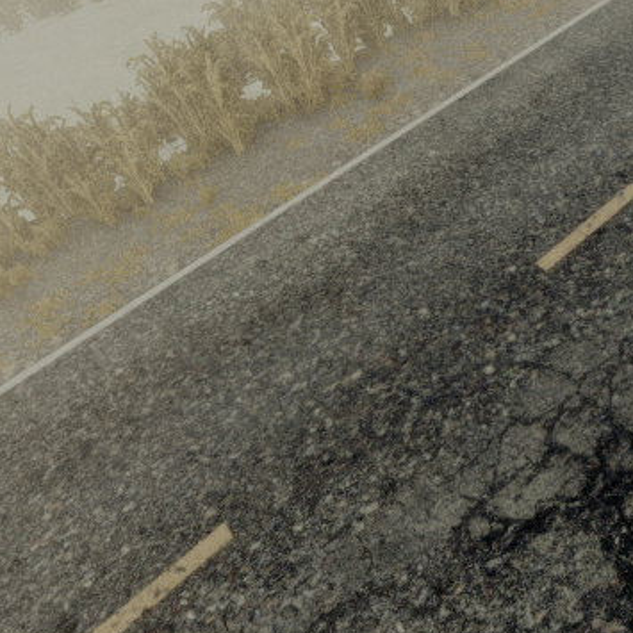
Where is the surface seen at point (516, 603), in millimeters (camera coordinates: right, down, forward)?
(1511, 2101, 4400)

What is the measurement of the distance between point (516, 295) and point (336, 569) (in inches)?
125

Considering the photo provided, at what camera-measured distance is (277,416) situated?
6.03m

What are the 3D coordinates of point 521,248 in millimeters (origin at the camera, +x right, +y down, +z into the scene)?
(2406, -801, 6366)

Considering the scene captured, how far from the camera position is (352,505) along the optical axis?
5.22 meters

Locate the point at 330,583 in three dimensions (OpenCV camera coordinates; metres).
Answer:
(0.16, 2.10, 4.90)

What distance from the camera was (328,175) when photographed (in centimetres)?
856

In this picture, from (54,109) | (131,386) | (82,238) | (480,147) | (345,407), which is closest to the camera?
(345,407)

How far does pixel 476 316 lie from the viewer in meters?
5.99

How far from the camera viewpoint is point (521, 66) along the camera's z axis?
8.91 metres

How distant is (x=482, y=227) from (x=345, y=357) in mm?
2366

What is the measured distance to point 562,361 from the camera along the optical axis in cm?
538

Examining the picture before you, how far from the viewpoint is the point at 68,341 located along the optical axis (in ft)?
26.0

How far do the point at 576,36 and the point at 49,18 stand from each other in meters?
18.0

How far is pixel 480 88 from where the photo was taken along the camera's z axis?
29.1ft

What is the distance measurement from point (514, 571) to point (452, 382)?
1716 mm

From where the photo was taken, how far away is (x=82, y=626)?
17.6ft

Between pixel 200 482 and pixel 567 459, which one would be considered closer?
pixel 567 459

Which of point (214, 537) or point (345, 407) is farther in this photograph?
point (345, 407)

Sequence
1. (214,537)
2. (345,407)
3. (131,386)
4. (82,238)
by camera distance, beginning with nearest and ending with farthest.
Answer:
(214,537)
(345,407)
(131,386)
(82,238)

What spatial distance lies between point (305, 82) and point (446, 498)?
7.80m

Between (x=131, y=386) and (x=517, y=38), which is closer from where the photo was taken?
(x=131, y=386)

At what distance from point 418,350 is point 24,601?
13.6 ft
